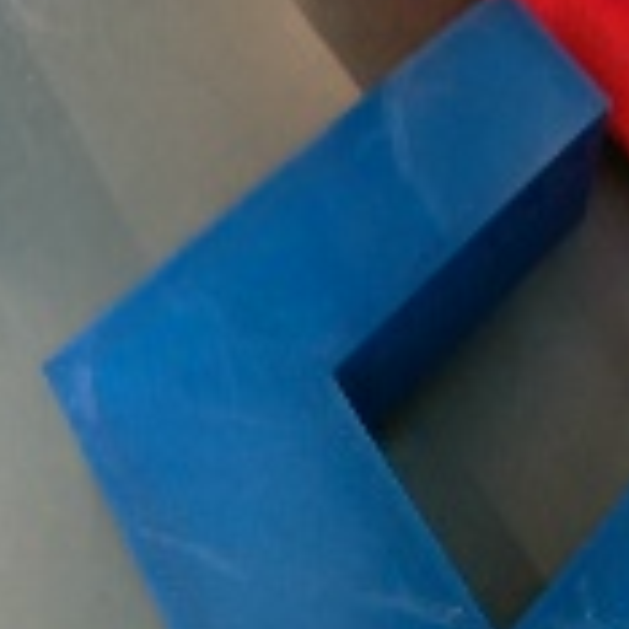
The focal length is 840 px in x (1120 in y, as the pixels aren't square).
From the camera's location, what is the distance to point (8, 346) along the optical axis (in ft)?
0.583

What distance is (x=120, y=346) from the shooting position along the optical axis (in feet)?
0.461

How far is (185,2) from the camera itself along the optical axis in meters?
0.207

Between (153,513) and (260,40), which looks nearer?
(153,513)

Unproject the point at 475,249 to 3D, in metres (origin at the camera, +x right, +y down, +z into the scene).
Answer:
(0.028, -0.008, 0.145)

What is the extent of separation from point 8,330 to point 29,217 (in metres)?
0.020

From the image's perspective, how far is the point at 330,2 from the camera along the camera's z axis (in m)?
0.203

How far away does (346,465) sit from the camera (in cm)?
12.9

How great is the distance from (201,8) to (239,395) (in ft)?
0.320

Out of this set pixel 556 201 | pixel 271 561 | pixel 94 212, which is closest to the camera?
pixel 271 561

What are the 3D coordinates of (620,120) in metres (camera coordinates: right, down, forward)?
(0.066, -0.031, 0.171)

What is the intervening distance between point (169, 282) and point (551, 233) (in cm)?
7.6

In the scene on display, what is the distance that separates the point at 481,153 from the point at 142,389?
2.53 inches

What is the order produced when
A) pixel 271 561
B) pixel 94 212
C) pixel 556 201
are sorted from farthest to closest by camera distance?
pixel 94 212, pixel 556 201, pixel 271 561

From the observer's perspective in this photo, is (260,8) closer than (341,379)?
No

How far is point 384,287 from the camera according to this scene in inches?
5.50

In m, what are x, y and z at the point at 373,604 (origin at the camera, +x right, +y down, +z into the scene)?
(0.009, 0.030, 0.122)

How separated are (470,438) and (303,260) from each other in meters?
0.044

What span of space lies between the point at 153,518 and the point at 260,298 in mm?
30

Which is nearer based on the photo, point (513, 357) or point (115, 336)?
point (115, 336)

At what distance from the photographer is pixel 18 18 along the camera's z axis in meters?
0.210

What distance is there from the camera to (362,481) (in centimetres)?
12.8

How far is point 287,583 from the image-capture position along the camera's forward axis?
124 mm
